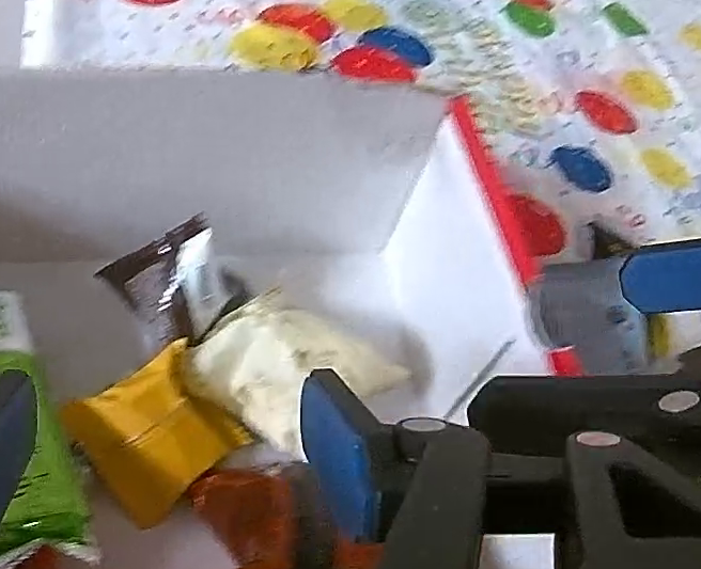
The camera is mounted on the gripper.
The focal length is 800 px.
How far away from the viewer does the surface at (146, 448) sit? Answer in a sentence.
Relative to the camera, the surface at (146, 448) sits at a depth of 278 mm.
The surface at (146, 448) from the surface at (170, 378), distance? Answer in a sentence.
The distance of the surface at (146, 448) from the surface at (170, 378) is about 28 mm.
Tell me the distance between the surface at (577, 231) and the surface at (63, 554). Answer in a sentence.
The actual distance between the surface at (577, 231) and the surface at (63, 554) is close to 321 mm.
